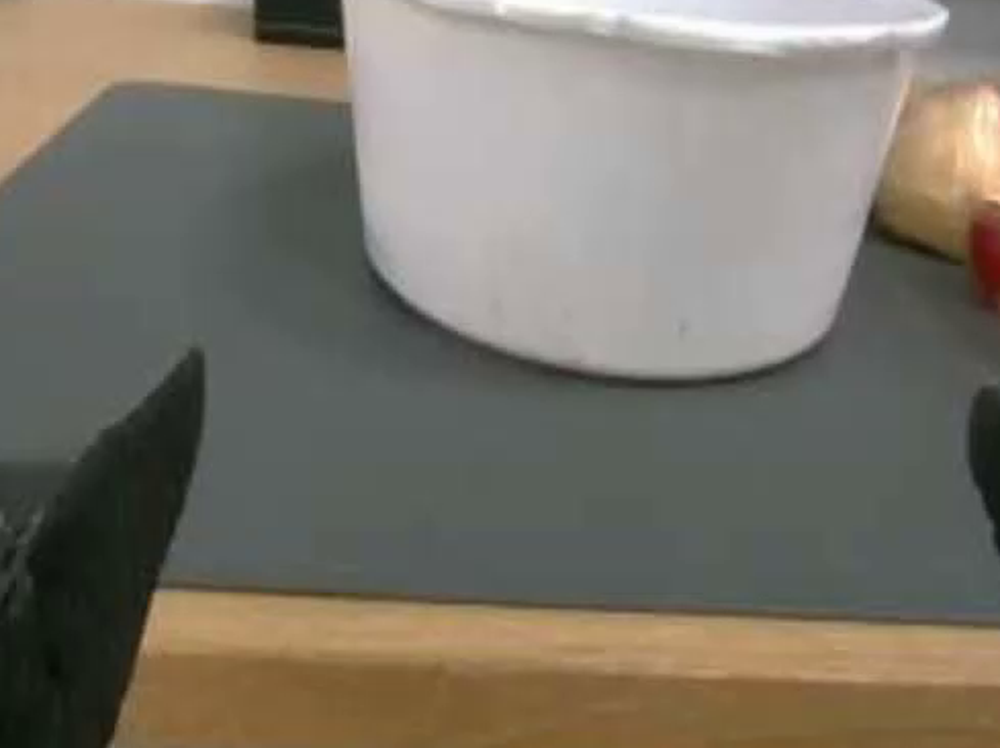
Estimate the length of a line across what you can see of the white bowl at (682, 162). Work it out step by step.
Physical size ≈ 18.1 cm
Opposite edges: (354, 110), (873, 193)
Size in pixels = sqrt((873 - 354)^2 + (193 - 110)^2) = 526 px
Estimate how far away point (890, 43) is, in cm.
30.7
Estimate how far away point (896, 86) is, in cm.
33.0
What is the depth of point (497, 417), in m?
0.32
